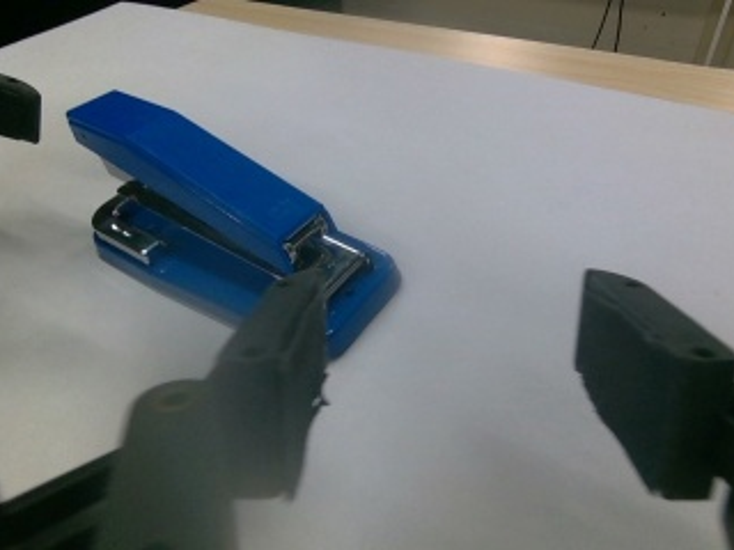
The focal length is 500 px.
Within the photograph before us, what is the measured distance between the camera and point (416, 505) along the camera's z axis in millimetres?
129

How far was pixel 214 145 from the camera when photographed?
179 mm

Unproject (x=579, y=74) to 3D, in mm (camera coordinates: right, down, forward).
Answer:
(147, -139, 333)

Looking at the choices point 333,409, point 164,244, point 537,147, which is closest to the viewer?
point 333,409

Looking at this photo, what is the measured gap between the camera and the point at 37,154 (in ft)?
0.992

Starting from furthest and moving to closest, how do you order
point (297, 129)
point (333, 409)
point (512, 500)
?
point (297, 129), point (333, 409), point (512, 500)

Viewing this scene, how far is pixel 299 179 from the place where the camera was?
0.246 meters

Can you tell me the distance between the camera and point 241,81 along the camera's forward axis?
340mm

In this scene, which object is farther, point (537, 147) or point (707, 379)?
point (537, 147)

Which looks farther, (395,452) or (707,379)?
(395,452)

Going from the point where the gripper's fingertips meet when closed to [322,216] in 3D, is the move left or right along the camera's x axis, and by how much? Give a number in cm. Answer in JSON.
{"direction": "left", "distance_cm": 3.3}

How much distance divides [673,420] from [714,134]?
0.721 feet

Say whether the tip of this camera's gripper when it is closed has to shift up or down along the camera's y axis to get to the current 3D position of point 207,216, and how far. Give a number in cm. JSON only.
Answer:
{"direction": "up", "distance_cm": 2.6}

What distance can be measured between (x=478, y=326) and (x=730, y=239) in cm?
10.4

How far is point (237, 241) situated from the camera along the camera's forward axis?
0.172 m

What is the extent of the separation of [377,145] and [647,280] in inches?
5.77

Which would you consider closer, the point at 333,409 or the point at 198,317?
the point at 333,409

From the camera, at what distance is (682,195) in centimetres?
19.8

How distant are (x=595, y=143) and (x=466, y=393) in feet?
0.502

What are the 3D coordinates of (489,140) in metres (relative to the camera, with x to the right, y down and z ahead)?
(0.062, -0.068, 0.247)

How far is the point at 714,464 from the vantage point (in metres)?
0.067

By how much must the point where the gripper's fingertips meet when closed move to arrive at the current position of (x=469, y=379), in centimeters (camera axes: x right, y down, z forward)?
(1.4, 2.6, 4.2)

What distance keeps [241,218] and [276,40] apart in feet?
0.902

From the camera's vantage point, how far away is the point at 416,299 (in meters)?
0.180

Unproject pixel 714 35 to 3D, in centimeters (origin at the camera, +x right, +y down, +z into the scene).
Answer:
(80.5, -55.6, 108.2)

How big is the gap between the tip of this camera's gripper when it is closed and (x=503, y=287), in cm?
7.3

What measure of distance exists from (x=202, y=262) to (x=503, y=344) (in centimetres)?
11.4
